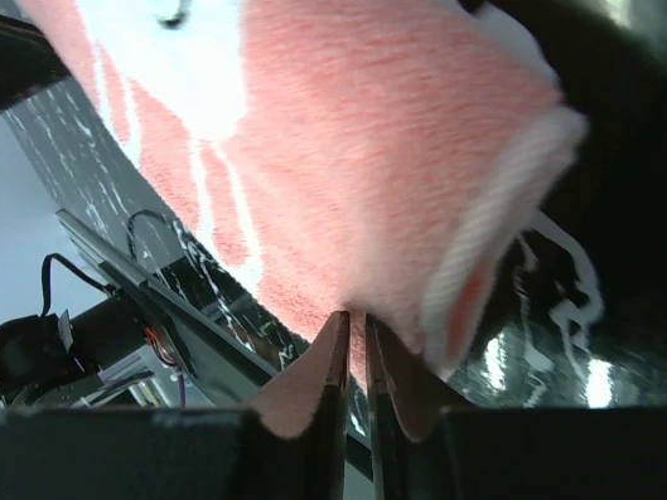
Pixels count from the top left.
From the camera's viewpoint, the closer of pixel 162,353 and pixel 260,272 is pixel 260,272.
The real-world distance between pixel 307,418 and pixel 542,1 is approximately 7 centimetres.
The z-distance from the camera to pixel 307,418 is 7 centimetres.
The segment joining pixel 349,454 and pixel 647,23 has a length of 25 centimetres.
